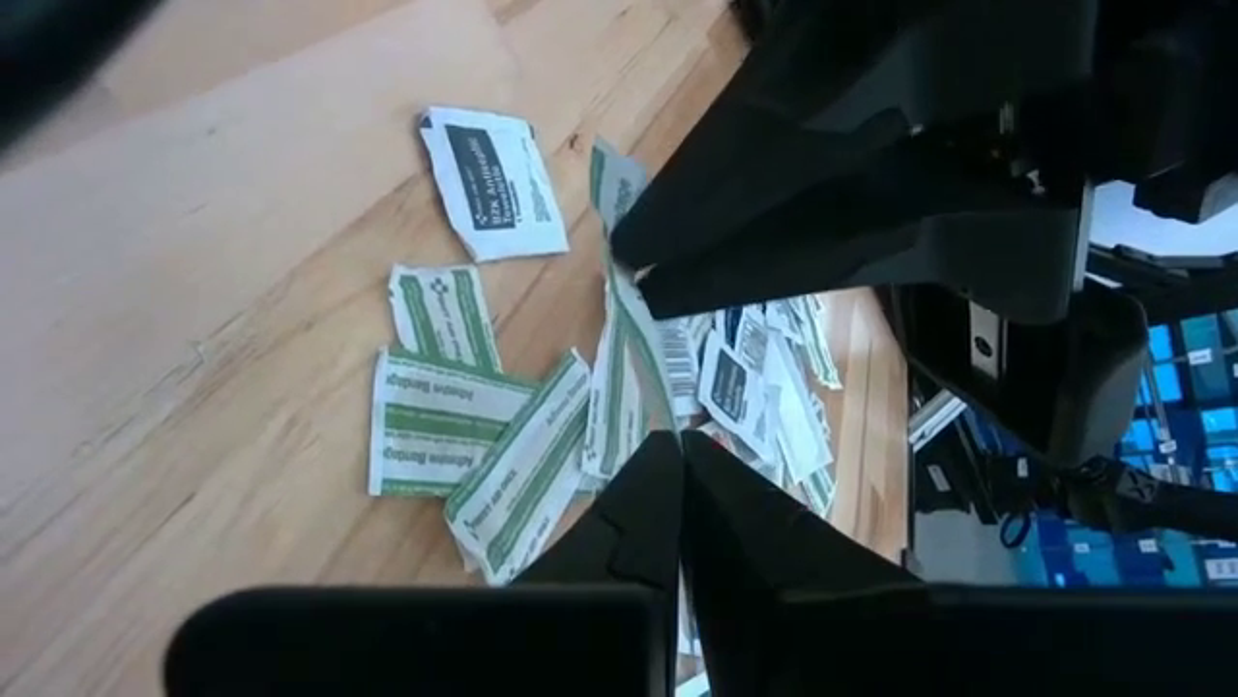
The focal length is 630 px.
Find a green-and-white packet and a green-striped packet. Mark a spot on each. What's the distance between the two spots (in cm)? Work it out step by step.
Green-and-white packet: pixel (509, 502), depth ≈ 18.9 cm
Green-striped packet: pixel (440, 312), depth ≈ 18.9 cm
Offset across the image ≈ 6.1 cm
Depth offset = 18.9 − 18.9 = 0.0 cm
Distance = √(offset across the image² + depth offset²) = √(6.1² + 0.0²) = 6.1 cm
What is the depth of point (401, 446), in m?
0.167
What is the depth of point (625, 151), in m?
0.303
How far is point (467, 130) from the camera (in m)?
0.216
